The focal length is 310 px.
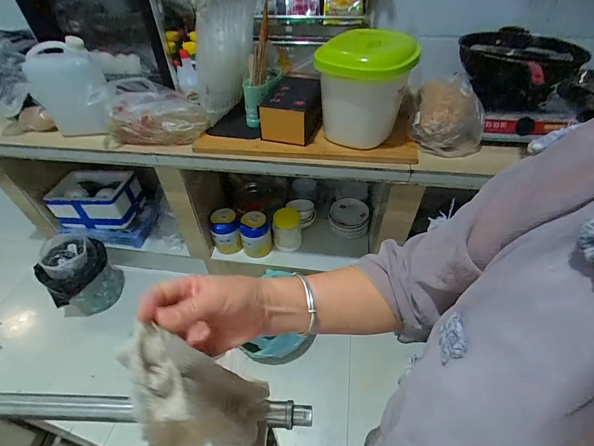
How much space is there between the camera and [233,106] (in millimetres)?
1090

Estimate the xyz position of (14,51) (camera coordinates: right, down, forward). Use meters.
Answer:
(-0.953, -0.579, 1.054)

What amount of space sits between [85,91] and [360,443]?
1.429m

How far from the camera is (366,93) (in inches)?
32.30

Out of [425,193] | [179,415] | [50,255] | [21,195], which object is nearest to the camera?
[179,415]

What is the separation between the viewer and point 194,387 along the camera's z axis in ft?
0.744

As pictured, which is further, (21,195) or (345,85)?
(21,195)

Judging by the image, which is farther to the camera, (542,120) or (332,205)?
(332,205)

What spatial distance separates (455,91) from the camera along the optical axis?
0.905 meters

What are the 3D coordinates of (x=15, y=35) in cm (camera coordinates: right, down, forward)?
(-100.2, -66.5, 111.1)

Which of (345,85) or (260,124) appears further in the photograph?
(260,124)

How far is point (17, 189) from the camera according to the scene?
1.333m

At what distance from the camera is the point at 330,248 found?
4.972 feet

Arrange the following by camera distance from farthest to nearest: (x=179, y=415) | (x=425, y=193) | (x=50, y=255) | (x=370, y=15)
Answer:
(x=50, y=255) → (x=370, y=15) → (x=425, y=193) → (x=179, y=415)

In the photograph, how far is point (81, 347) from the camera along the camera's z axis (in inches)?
55.26

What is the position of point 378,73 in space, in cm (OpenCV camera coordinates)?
(19.5, -35.8, 75.0)

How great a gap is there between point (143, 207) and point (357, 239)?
108.9cm

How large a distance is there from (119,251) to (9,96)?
2.415 ft

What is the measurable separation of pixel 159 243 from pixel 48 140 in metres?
0.601

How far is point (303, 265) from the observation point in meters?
1.401

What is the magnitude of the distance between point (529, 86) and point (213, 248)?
4.323 feet

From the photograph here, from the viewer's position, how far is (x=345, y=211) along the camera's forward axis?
1.595 m

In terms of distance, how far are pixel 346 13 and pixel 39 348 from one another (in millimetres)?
1816
